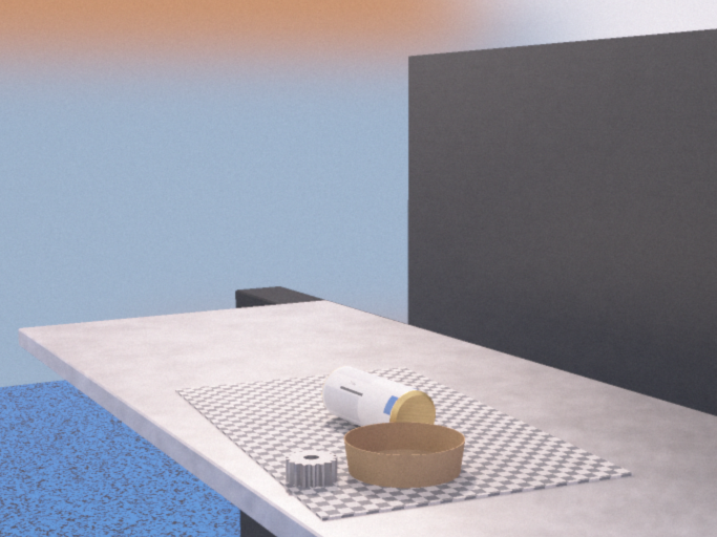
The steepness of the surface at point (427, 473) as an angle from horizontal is 82°.
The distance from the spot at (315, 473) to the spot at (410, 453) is 11.9 cm.
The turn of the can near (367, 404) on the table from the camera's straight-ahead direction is 32°.
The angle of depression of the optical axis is 8°.
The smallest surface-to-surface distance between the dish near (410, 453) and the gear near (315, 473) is 1.1 cm.
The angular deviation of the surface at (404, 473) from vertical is 8°.
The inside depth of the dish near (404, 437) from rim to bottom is 2.5 cm.
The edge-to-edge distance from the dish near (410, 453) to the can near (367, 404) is 1.2 cm.
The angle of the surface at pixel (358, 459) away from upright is 8°.
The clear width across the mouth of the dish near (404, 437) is 10.5 cm.
